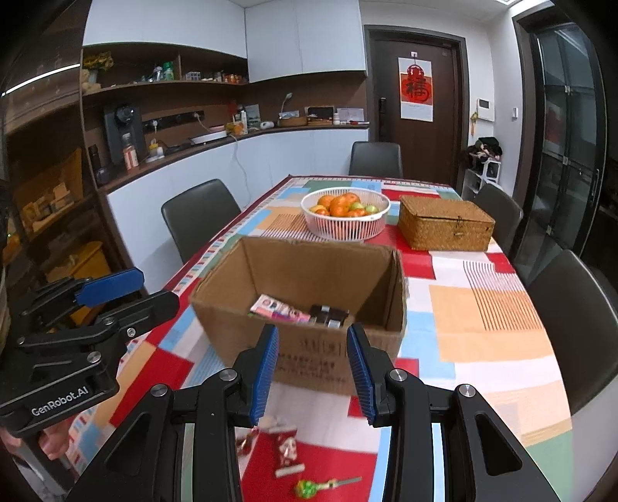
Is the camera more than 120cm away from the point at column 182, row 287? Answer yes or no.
no
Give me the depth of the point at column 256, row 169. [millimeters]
Approximately 1815mm.
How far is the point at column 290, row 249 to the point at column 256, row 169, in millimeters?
Just about 1720mm.
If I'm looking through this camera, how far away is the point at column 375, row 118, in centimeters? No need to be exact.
I'd estimate 190cm.
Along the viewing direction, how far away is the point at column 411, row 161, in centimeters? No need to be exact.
The point at column 411, row 161 sits about 215cm away.
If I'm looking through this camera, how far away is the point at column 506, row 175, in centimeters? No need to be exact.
About 142cm from the camera.
